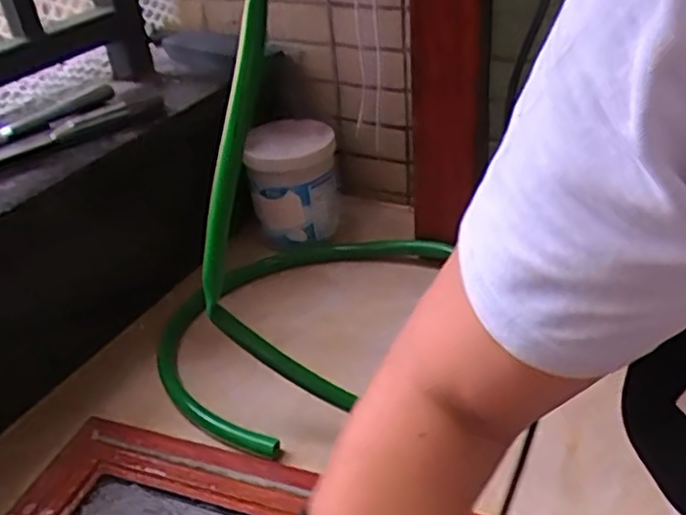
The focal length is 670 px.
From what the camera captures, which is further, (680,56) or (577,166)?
(577,166)

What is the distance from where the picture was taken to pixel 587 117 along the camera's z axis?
0.642 ft

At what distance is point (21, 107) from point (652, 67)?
0.873m

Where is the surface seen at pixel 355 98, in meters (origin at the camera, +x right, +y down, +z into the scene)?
(0.017, -0.207, 0.873)

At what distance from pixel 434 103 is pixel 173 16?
520 mm

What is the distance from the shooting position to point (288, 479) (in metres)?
0.557

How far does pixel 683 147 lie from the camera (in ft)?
0.571

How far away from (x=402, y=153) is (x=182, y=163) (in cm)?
29.0

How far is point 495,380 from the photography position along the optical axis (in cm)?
29.2

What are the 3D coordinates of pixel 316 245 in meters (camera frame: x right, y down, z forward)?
(-0.034, -0.016, 0.854)

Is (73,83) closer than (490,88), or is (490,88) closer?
(490,88)

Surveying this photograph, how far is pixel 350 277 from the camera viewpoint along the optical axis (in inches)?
32.26

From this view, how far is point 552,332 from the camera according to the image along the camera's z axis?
0.245m

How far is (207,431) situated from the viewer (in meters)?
0.621

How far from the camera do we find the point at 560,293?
234 millimetres

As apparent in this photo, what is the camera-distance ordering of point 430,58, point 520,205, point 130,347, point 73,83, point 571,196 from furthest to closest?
1. point 73,83
2. point 130,347
3. point 430,58
4. point 520,205
5. point 571,196

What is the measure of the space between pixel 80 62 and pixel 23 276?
37.4 centimetres

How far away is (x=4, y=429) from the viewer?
2.158 ft

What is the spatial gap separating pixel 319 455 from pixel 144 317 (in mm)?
311

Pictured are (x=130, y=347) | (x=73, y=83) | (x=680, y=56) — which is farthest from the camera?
(x=73, y=83)

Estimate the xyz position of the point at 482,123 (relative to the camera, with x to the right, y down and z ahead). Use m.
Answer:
(0.148, -0.141, 0.706)

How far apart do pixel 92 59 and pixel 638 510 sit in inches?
32.72

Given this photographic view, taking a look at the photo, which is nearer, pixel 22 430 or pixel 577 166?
pixel 577 166
